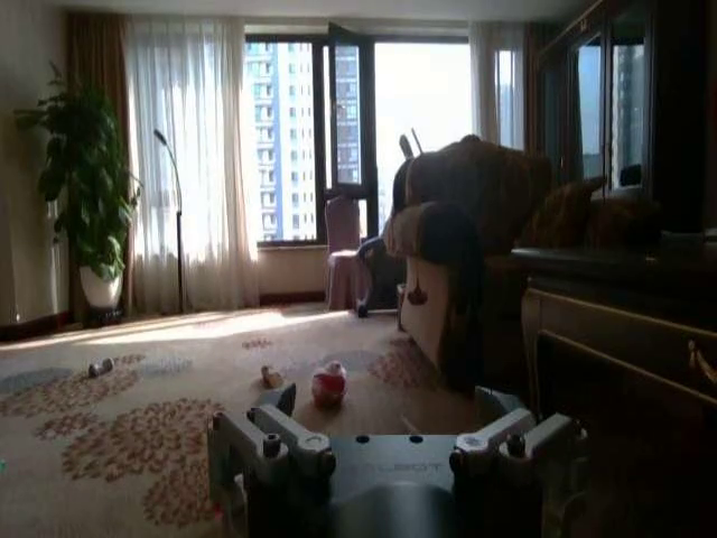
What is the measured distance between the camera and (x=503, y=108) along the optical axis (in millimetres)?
4186

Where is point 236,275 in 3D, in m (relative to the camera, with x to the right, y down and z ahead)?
(-1.332, -0.005, 3.928)

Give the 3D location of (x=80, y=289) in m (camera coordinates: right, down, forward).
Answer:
(-2.646, 0.099, 3.423)

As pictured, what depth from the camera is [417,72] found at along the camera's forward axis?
14.129 ft

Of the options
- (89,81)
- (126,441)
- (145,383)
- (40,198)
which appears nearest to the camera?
(126,441)

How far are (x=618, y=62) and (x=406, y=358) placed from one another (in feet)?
8.67

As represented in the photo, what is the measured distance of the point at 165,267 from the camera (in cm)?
384.1

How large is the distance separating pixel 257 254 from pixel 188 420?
2680 millimetres

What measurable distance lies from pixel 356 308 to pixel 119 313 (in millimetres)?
2245

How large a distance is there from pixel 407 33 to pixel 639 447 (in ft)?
13.08

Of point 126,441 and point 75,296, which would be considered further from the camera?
point 75,296

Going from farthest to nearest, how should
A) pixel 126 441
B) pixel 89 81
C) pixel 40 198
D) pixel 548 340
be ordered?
pixel 89 81 > pixel 40 198 > pixel 126 441 > pixel 548 340

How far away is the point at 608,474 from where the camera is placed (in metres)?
1.04

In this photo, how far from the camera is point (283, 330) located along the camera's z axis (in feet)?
9.42

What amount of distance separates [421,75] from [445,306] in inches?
128.95

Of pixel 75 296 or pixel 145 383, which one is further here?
pixel 75 296

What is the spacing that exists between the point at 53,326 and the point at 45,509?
2863 mm

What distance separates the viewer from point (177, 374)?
198.5cm

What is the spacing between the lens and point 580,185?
6.183ft

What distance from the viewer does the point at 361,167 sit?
166.89 inches

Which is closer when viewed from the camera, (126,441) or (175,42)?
(126,441)

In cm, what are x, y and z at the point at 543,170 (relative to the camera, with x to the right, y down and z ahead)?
(114.3, -48.9, 225.8)

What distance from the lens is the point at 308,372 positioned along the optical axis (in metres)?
1.97
